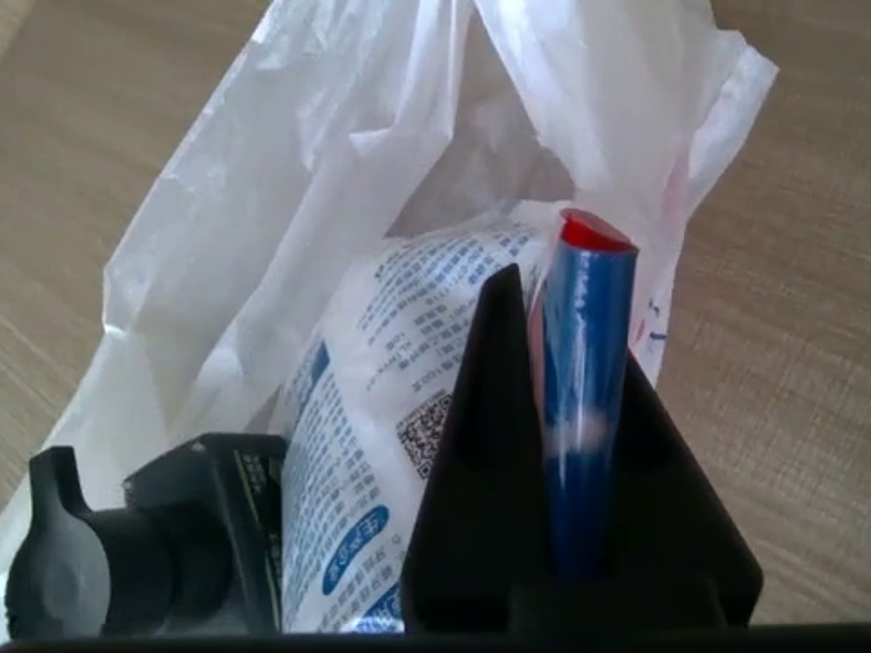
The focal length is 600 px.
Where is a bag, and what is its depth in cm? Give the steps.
Location: (403, 115)
Edges: (104, 274), (752, 121)
Size in the image = √((752 − 104)² + (274 − 121)²) = 666 px
True size ≈ 27.8 cm
Depth = focal length × true size ÷ size in the image = 600 × 27.8 ÷ 666 = 25.0 cm
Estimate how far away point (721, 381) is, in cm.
21.2
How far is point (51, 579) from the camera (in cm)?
12.2
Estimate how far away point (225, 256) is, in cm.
26.4
